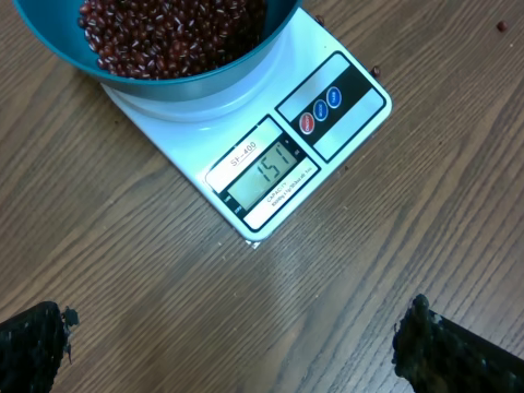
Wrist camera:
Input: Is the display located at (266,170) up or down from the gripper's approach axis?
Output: You'd move down.
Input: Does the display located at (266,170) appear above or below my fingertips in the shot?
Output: The display located at (266,170) appears above the fingertips in the shot.
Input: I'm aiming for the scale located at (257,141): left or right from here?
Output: Right, no doubt.
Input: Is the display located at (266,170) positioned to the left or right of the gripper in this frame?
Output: Going by the photo, right.
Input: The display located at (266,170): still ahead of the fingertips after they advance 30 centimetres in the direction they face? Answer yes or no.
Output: No.
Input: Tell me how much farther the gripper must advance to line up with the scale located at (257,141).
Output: It's 17.6 centimetres.
